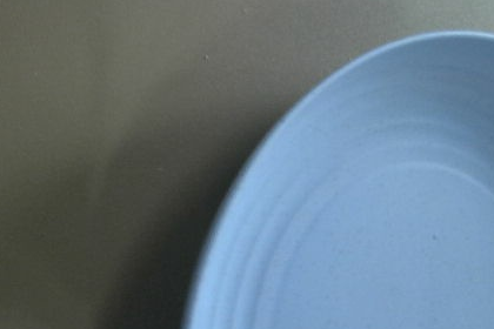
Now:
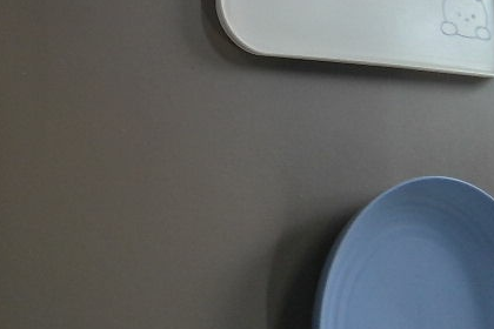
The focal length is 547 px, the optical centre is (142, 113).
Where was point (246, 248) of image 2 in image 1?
[76, 146]
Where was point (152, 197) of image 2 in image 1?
out of view
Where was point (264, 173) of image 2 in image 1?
[133, 7]
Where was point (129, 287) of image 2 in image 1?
out of view
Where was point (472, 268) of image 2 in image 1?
out of view
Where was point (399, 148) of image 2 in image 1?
[426, 3]
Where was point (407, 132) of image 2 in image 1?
out of view
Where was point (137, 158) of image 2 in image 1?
out of view
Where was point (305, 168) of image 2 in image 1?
[225, 11]
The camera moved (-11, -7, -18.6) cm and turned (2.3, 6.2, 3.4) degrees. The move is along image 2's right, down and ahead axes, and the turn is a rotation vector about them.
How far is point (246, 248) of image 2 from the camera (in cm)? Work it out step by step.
Match in image 1: (76, 146)
Lens distortion: small
Corrected for the turn = (76, 146) rotated by (-2.3, -6.2, -3.4) degrees = (17, 175)
Disparity in x = 17 - 246 = -229 px
Pixels from centre = 17 - 142 = -125 px
Depth = (focal length * move right - pixels from centre * move ahead) / disparity = (547 * (-11) - (-125) * (-18.6)) / (-229) = (-6017 - 2325) / (-229) = -8342 / (-229) = 36.4 cm
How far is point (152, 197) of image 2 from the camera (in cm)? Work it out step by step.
Match in image 1: out of view, so can't triangulate
Depth: about 34.5 cm
